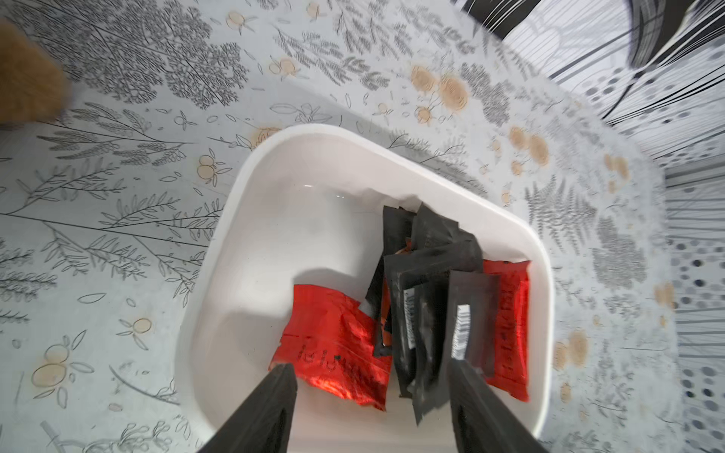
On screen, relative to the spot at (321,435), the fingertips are higher.
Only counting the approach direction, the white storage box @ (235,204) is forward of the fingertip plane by 52 mm.
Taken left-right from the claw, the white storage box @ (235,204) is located 63 mm left.
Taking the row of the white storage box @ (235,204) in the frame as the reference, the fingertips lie below it.
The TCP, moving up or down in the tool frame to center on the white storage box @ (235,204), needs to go 42 mm up.
